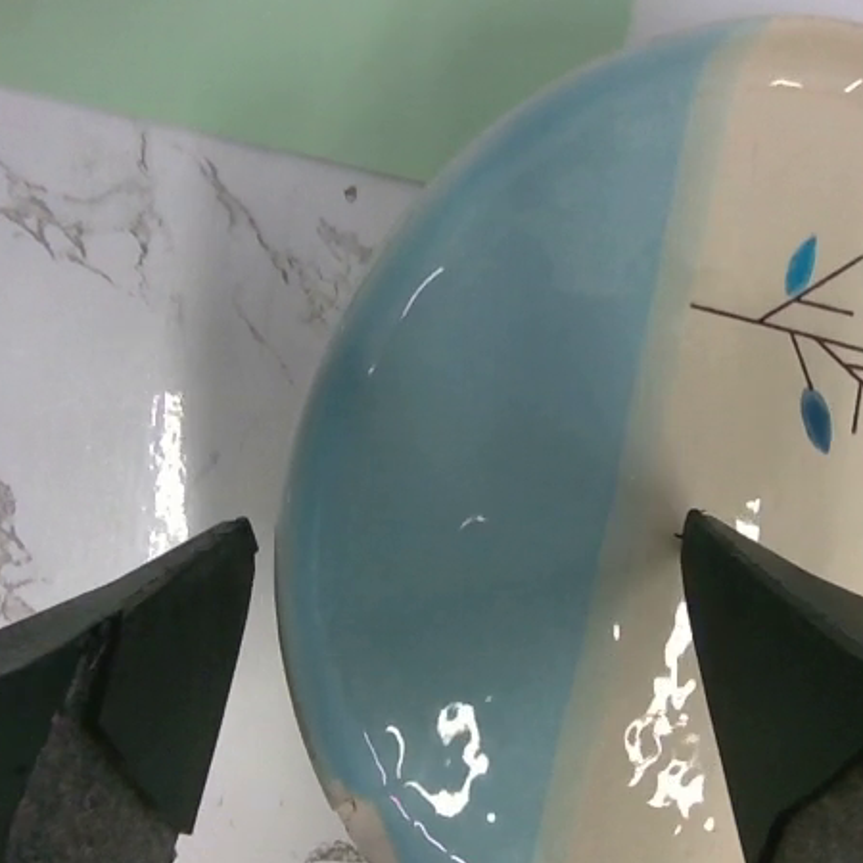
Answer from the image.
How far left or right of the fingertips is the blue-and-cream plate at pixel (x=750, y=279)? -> 0.057 metres right
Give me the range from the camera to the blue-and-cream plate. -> About 0.149 metres
